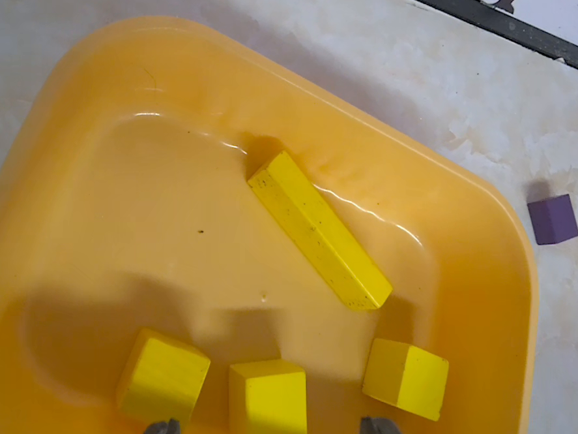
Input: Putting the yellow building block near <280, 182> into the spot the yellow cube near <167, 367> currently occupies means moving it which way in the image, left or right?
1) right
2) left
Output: 2
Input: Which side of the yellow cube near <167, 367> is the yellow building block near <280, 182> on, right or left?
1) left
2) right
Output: 2
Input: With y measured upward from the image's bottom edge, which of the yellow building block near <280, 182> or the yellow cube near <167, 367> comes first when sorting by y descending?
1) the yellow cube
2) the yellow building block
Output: 2
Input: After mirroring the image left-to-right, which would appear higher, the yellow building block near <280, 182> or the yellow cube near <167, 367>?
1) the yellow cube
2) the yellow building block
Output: 2
